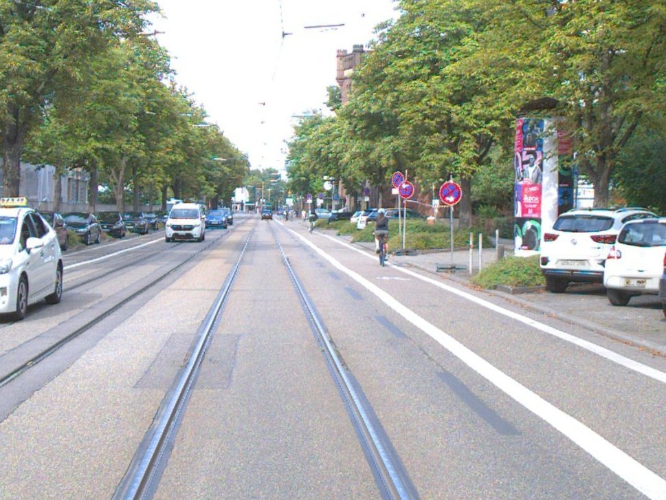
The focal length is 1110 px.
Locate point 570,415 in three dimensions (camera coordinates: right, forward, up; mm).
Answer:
(1807, 8631, -1199)

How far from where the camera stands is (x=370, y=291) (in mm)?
21649

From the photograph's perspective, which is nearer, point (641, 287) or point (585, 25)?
point (641, 287)

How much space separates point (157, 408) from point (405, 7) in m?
37.5

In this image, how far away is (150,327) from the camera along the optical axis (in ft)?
47.1

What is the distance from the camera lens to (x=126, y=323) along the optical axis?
1482 centimetres

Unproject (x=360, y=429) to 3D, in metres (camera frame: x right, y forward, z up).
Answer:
(0.19, 7.85, -1.20)

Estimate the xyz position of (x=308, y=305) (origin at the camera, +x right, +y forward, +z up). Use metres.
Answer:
(-0.41, 18.52, -0.88)

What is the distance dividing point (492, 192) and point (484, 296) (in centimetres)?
4180

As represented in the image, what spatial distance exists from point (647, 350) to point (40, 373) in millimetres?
7187

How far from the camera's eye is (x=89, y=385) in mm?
9438

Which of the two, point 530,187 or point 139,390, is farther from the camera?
point 530,187

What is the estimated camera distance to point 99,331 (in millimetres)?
13811

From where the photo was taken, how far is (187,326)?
14.5m

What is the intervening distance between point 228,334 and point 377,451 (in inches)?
259

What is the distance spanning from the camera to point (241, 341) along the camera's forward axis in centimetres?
1301

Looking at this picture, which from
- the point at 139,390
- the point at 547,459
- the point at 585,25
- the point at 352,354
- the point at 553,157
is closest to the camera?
the point at 547,459

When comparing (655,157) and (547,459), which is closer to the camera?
(547,459)

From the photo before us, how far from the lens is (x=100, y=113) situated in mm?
45867

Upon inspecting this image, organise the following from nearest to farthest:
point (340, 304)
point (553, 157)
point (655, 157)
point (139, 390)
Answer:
point (139, 390)
point (340, 304)
point (553, 157)
point (655, 157)

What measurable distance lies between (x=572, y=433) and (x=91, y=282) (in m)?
17.0

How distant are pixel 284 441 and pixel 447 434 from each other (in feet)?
4.01

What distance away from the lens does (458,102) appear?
47.0 meters
